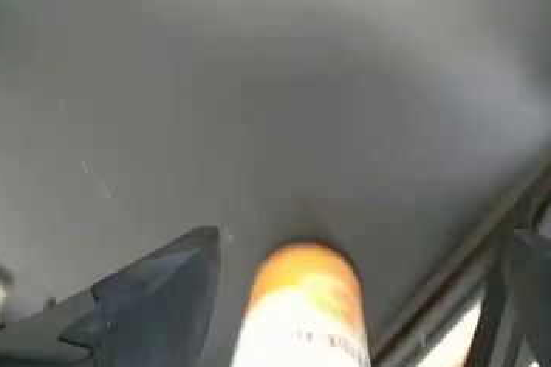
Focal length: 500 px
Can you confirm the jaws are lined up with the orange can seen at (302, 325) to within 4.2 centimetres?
no
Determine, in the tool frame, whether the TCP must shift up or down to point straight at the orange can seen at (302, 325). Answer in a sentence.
For pointing at the orange can seen at (302, 325), the required vertical shift in the end effector's frame is down.
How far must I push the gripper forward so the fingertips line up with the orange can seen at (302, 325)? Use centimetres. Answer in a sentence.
The forward distance from the fingertips along the tool axis to the orange can seen at (302, 325) is 8.9 centimetres.
